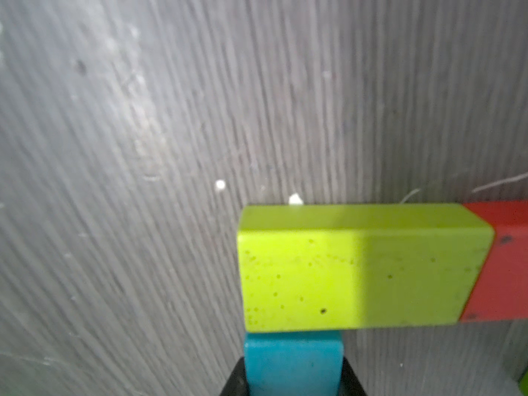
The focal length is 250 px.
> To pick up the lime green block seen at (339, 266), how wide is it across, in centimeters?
3.0 centimeters.
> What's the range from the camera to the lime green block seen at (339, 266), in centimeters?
5.8 centimeters.
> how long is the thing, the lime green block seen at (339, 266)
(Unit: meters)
0.058 meters.
